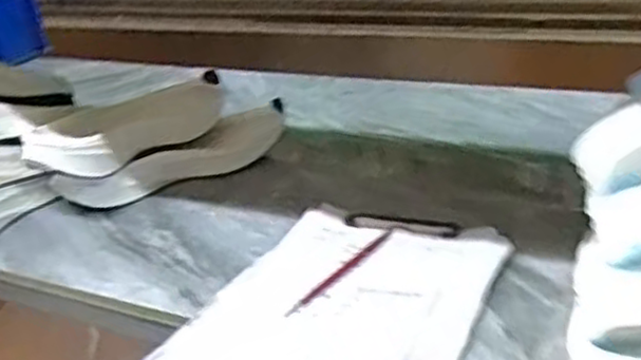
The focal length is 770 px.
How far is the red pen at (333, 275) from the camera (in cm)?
70.0
